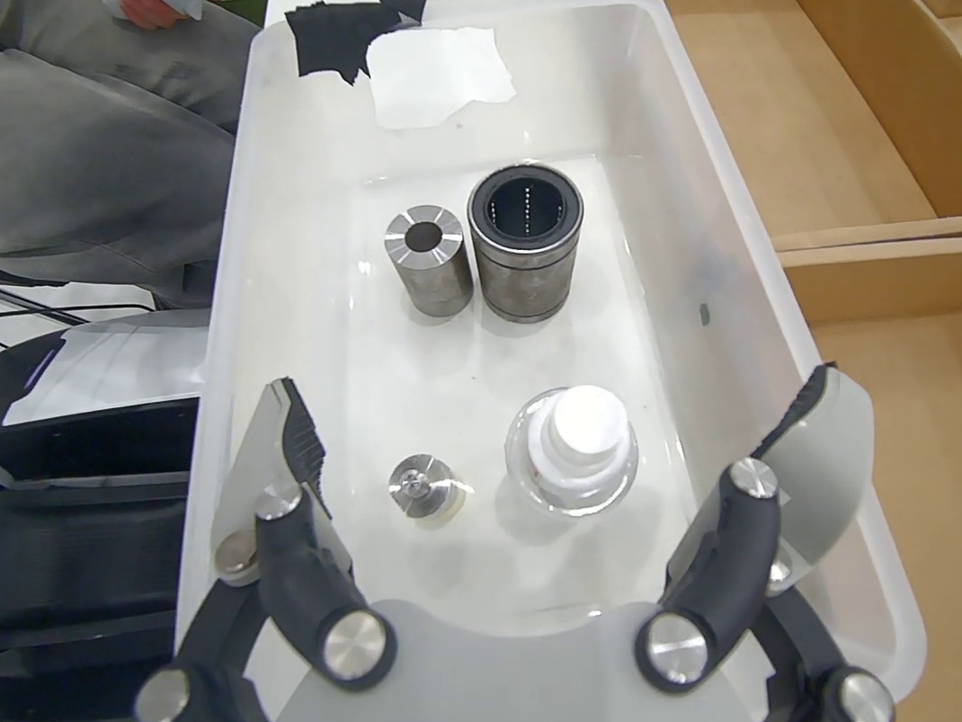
Quick check: width of the grey metal cylinder seen at (424,241), in centimeters? Return JSON.

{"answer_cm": 3.5}

Tell me how long the grey metal cylinder seen at (424,241) is, end to end. Use centimeters. Return JSON.

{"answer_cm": 5.9}

Estimate the camera's range to the grey metal cylinder seen at (424,241). Use centimeters. Return JSON.

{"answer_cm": 21.5}

